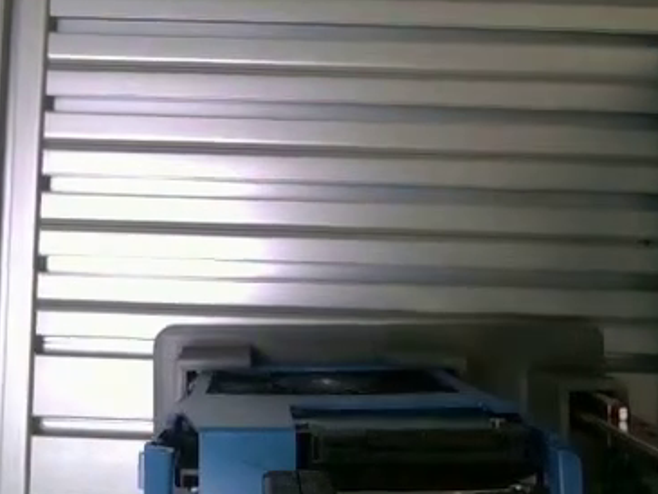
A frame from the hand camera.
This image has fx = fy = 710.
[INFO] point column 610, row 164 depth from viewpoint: 362 millimetres.
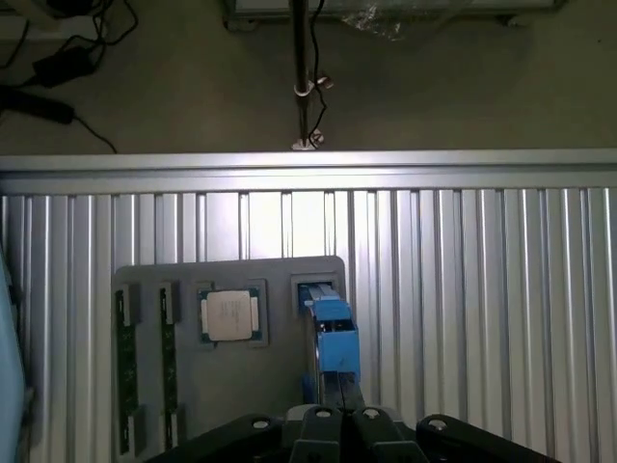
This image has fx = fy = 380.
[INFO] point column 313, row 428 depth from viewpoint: 97 millimetres.
